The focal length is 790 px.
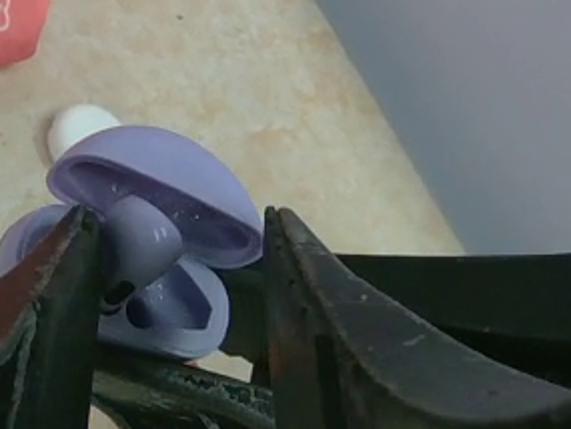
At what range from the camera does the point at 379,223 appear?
24.02 inches

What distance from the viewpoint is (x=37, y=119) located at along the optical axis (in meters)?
0.434

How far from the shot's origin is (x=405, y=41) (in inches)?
27.42

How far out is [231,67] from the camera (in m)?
0.569

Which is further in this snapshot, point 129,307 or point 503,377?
point 129,307

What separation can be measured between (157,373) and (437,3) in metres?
0.575

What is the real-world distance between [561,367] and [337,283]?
9.6 cm

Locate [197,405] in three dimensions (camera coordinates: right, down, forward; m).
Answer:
(-0.018, 0.038, 0.159)

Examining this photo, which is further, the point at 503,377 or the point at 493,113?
the point at 493,113

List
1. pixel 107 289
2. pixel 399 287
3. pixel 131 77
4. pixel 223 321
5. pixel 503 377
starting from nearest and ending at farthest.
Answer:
pixel 503 377, pixel 107 289, pixel 223 321, pixel 399 287, pixel 131 77

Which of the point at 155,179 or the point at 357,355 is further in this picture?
the point at 155,179

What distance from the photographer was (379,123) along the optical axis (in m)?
0.666

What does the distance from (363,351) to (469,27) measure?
2.020 feet

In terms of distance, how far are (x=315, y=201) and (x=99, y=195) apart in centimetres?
42.7

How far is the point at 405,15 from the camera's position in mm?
690

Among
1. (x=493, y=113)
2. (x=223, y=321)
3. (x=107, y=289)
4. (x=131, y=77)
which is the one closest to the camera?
(x=107, y=289)

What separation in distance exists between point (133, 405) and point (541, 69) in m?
0.543

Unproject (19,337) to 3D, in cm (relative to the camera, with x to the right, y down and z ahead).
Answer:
(-2.9, 1.4, 8.5)

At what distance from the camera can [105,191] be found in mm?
147

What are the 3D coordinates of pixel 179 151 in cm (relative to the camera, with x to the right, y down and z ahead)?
(-2.0, -1.2, 14.9)

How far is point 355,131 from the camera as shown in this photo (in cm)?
63.9

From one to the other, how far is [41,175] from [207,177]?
29.7 cm

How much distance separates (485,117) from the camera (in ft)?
2.212
